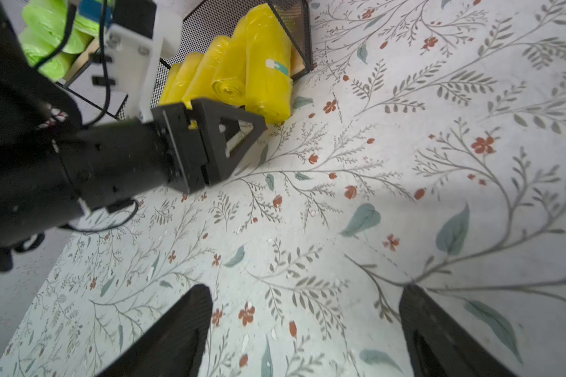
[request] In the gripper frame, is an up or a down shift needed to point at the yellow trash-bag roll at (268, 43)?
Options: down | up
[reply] up
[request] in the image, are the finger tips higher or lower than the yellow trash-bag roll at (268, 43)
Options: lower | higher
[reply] lower
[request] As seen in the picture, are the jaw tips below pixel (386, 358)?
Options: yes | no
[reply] no
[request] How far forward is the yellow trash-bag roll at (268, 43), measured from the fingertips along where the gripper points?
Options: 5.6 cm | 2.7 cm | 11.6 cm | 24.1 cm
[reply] 24.1 cm
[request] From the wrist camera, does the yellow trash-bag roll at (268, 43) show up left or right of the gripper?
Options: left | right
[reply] left
